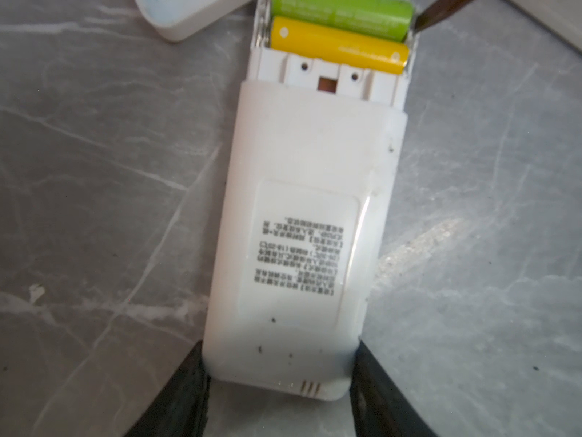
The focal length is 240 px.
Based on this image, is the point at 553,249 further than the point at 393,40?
Yes

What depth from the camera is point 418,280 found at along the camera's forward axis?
0.099 m

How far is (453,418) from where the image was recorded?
0.106 m

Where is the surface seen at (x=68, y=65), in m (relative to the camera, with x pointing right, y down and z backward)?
(-0.081, -0.052, -0.084)

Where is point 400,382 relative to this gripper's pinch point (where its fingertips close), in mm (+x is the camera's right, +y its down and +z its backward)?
(50, 13, -8)

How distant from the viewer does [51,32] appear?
0.082 metres

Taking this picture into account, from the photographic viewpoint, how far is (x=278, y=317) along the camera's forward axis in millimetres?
79

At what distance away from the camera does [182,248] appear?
0.093 m

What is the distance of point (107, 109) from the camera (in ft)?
0.283

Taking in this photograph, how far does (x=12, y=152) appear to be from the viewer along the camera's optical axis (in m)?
0.086

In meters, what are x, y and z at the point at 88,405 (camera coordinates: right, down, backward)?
(-0.083, 0.072, -0.098)

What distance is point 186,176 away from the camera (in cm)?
9.0

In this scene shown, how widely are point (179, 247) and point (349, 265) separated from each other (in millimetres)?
63

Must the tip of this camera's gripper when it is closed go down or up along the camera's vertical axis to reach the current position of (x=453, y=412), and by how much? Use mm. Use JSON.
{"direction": "down", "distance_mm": 25}

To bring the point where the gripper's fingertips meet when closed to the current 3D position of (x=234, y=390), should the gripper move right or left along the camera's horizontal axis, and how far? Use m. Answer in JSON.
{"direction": "left", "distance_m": 0.018}

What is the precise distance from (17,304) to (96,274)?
0.034 m

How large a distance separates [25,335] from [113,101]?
0.094 metres

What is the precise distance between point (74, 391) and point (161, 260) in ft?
0.210

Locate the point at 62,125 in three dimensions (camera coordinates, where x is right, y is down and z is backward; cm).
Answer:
(-8.5, -3.2, -8.6)

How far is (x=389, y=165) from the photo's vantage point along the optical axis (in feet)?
0.255

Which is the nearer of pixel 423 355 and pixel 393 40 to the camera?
pixel 393 40

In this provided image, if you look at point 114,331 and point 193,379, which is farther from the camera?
point 114,331

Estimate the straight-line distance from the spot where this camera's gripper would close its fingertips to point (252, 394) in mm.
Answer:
21

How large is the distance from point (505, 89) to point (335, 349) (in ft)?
0.349

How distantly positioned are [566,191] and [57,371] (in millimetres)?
211
